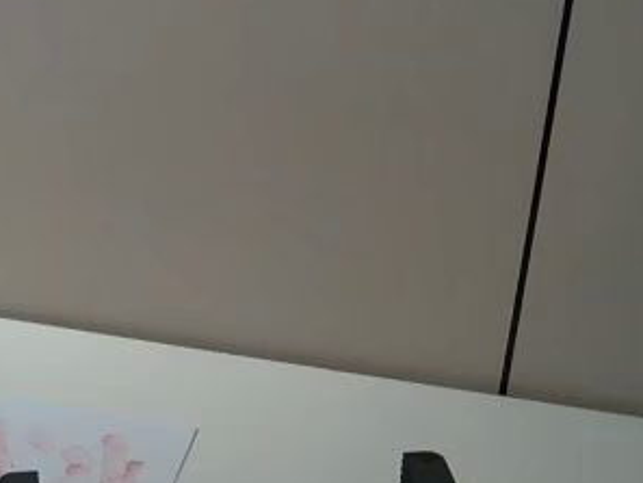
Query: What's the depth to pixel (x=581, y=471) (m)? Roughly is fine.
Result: 0.48 metres
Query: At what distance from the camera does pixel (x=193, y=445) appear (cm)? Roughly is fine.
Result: 46 centimetres
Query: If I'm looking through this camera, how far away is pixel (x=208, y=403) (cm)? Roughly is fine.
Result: 50 centimetres
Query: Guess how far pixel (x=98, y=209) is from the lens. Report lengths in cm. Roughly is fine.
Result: 55 centimetres
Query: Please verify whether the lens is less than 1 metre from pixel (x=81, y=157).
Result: yes
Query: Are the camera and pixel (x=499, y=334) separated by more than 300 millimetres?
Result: yes
